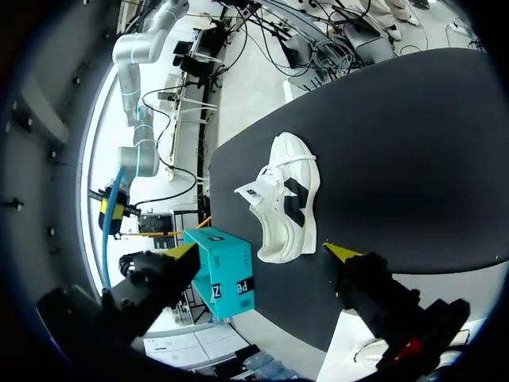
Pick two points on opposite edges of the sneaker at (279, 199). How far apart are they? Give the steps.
Actual span ~ 15.3 cm
Endpoints: (250, 210), (319, 185)
Apparent span = sqrt((319 - 250)**2 + (210 - 185)**2) = 73 px
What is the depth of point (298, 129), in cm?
39.0
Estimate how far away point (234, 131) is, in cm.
230.4
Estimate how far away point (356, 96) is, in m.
0.257
